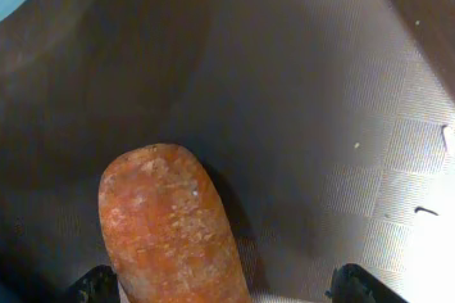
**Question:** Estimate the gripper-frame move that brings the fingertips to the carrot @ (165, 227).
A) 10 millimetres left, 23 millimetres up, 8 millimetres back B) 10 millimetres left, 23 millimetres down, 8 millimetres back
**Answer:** A

